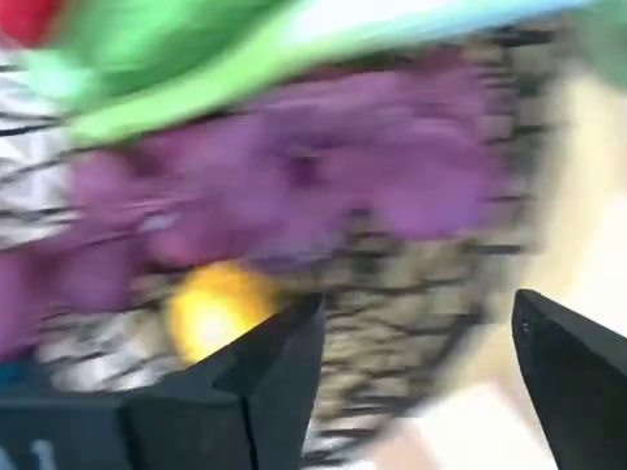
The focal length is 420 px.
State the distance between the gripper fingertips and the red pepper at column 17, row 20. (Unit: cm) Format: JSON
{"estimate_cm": 20}

